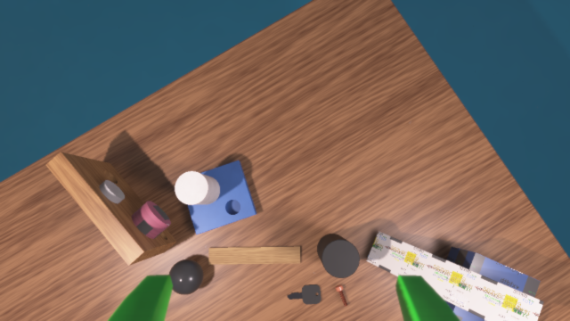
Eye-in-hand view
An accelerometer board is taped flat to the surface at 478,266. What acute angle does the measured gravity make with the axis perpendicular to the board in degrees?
0°
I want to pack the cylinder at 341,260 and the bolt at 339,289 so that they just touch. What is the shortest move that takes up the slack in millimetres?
25 millimetres
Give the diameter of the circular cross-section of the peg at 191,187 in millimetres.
37 millimetres
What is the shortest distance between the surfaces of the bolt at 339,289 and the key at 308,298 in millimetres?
19 millimetres
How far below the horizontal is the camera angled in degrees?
83°
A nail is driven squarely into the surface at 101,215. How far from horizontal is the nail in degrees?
90°
